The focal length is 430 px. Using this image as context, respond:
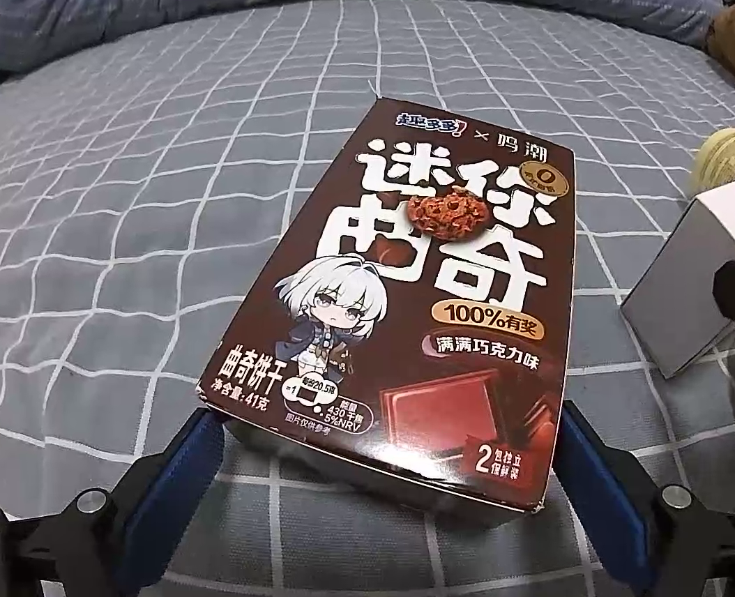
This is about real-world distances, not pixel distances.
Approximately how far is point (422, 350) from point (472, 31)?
1.678 feet

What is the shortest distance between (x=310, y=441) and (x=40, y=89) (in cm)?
71.4

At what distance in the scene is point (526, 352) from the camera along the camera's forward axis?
107mm

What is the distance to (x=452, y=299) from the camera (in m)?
0.116

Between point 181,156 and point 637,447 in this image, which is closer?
point 637,447

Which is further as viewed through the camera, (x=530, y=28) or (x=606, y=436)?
(x=530, y=28)

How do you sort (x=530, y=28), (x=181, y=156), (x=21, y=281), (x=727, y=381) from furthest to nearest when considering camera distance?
(x=530, y=28)
(x=181, y=156)
(x=21, y=281)
(x=727, y=381)

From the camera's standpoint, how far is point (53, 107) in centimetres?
39.1

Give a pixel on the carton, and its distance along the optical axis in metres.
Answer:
(680,279), 0.125 metres

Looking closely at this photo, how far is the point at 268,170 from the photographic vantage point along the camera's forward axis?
235 millimetres

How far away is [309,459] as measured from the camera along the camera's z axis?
11.0 cm

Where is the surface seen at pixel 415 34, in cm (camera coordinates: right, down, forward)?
(5.5, -31.7, 44.3)

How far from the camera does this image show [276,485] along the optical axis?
0.405 ft

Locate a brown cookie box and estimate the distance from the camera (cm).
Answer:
(421, 289), 11.7 cm

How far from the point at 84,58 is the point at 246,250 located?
67.2 centimetres

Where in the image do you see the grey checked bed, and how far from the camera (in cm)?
[107, 233], 20.5 cm

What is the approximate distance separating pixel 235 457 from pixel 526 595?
102mm

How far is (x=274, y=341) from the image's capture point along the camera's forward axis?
0.109 m

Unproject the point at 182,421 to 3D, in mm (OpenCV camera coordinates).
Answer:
(-65, 43, 136)

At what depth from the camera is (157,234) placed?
0.202 meters
